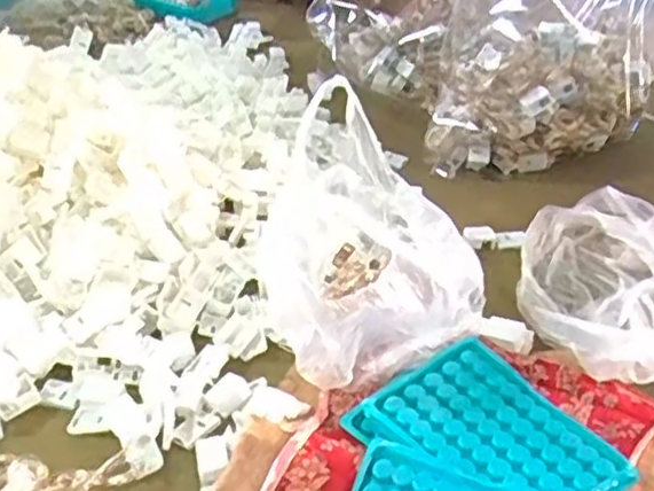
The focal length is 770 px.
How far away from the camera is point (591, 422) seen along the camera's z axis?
0.47 meters

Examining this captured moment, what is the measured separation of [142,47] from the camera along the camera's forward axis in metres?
0.89

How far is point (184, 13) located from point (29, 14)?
210 millimetres

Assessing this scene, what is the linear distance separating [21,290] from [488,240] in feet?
1.17

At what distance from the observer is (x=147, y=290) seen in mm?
545

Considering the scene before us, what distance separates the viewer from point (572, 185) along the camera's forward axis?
2.404ft

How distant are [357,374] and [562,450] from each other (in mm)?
127

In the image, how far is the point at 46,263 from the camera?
546 millimetres

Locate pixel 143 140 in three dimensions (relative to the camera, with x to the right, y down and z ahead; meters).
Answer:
(-0.149, -0.086, 0.633)

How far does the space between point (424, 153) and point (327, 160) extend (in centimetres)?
9.4

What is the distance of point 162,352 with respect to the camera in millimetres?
507

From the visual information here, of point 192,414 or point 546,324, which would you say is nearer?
point 192,414

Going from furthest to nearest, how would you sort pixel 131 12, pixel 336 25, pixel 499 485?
pixel 131 12, pixel 336 25, pixel 499 485

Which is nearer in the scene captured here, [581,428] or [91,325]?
[581,428]

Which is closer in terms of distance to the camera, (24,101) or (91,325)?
(91,325)

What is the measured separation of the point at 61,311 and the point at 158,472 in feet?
0.48

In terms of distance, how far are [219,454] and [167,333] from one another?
0.375ft

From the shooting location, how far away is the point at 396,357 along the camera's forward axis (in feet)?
1.57

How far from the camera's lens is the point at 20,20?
106.3 cm

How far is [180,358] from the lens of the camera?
1.663ft

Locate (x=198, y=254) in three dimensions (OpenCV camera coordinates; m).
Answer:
(-0.096, 0.006, 0.581)

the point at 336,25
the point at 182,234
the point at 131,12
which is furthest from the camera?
the point at 131,12

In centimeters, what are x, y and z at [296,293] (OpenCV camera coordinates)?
(-1.7, 2.6, 42.1)
